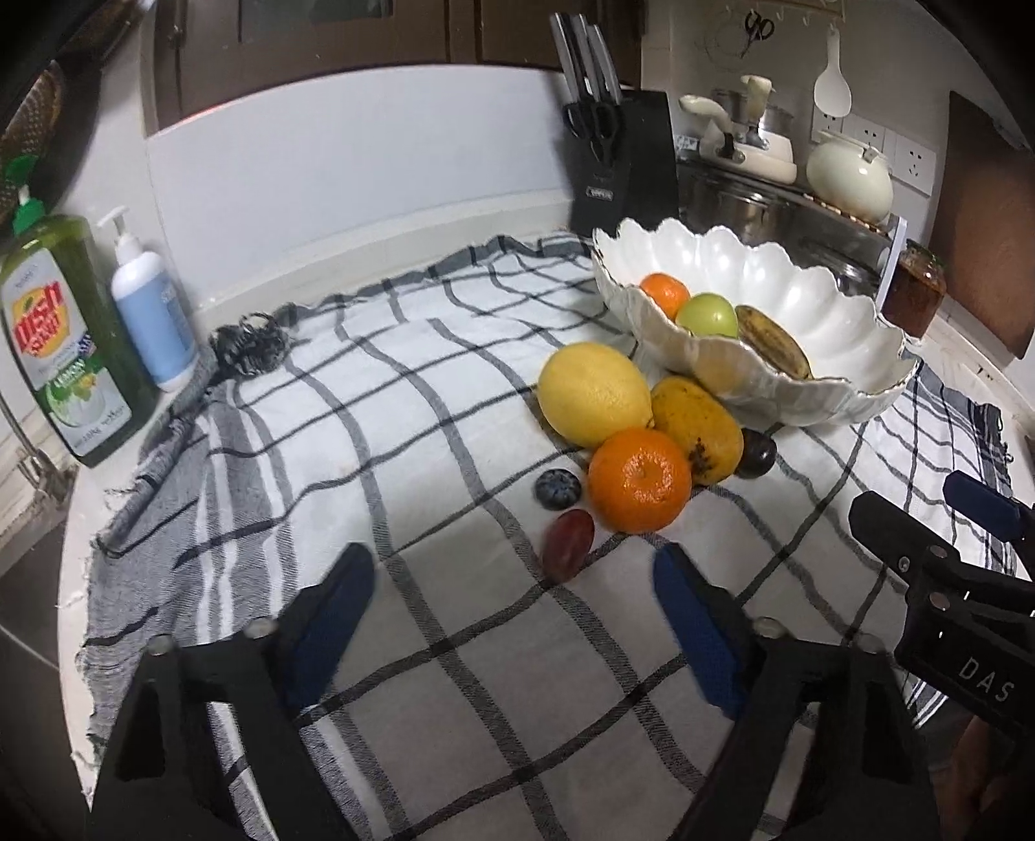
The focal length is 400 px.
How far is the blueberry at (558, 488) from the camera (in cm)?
19.6
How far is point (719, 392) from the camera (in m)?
0.206
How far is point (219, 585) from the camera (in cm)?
15.1
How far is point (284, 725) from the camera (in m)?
0.042
